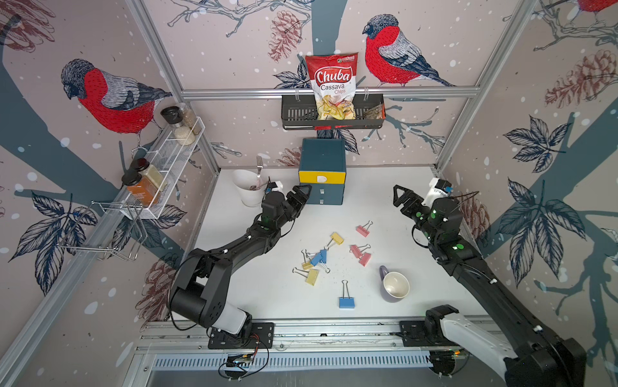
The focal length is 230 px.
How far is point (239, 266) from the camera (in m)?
0.55
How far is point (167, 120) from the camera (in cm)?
80.7
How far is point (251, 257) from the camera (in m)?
0.59
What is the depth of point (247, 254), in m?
0.57
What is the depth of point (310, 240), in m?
0.96
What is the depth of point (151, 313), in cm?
79.6
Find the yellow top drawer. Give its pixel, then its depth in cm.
(304, 177), 93.2 cm
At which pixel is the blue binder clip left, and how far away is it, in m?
(318, 256), 0.905 m
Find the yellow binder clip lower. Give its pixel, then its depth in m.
(312, 276), 0.859 m
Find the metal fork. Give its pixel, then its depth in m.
(259, 159), 1.034 m
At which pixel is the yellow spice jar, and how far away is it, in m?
(150, 172), 0.676 m
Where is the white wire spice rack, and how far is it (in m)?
(171, 155), 0.839 m
